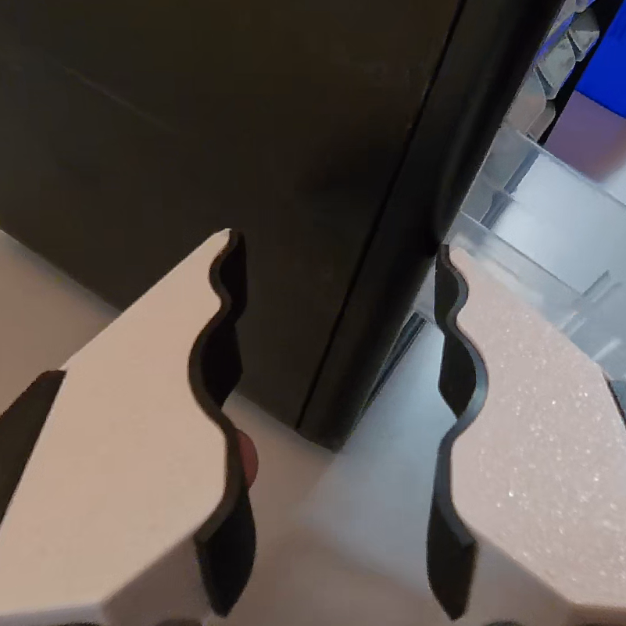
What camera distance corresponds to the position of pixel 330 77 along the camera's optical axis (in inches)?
5.23

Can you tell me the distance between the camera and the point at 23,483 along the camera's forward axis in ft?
0.258

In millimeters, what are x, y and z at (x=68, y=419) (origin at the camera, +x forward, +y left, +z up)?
(87, 33, -14)

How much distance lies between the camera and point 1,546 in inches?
2.81

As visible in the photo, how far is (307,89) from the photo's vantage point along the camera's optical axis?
5.39 inches

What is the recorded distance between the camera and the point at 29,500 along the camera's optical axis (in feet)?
0.250

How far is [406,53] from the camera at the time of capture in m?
0.122

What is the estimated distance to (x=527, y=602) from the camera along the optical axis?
66mm

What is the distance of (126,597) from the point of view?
0.066 meters

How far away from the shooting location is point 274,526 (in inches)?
7.87
